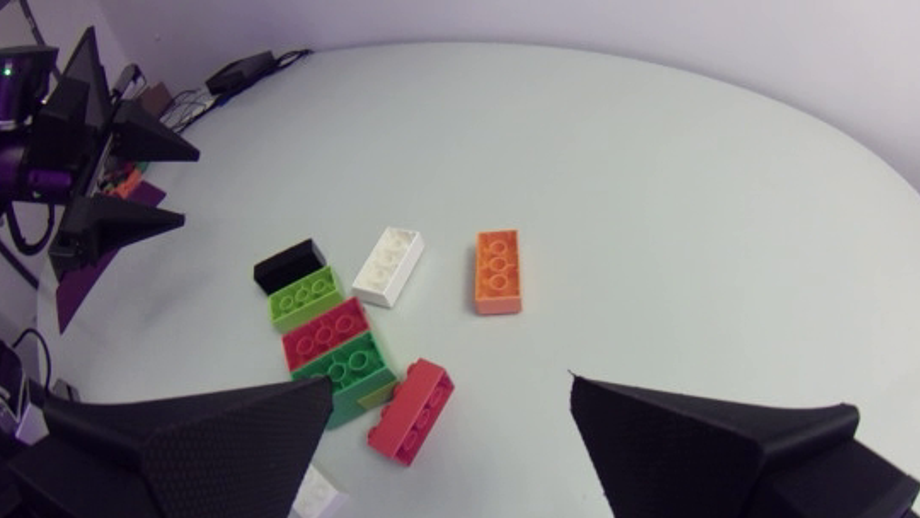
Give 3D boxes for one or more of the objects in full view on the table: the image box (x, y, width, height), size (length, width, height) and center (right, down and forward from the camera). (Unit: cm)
1. red toy brick: [368, 360, 85, 105]; [6.1, 2.4, 3.1]; [-2.7, 9.6, 22.4] cm
2. orange toy brick: [475, 230, 46, 85]; [6.6, 3.1, 2.1]; [2.9, 1.1, 28.7] cm

